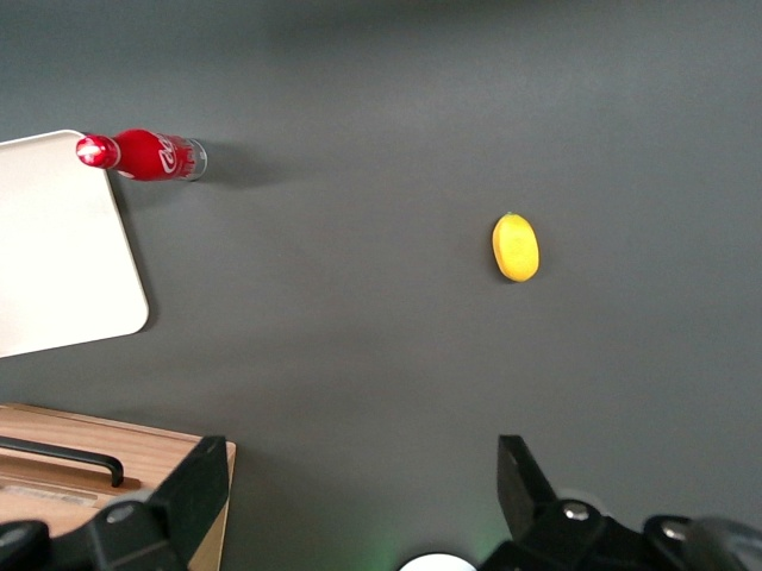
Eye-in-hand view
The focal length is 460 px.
> If the lemon were exchanged with the bottle near column 149, row 155, would the lemon have to travel leftward in the camera's view?
Yes
> Going left to right through the image, is the lemon the first of the lemon and the bottle near column 149, row 155 you would count?
No
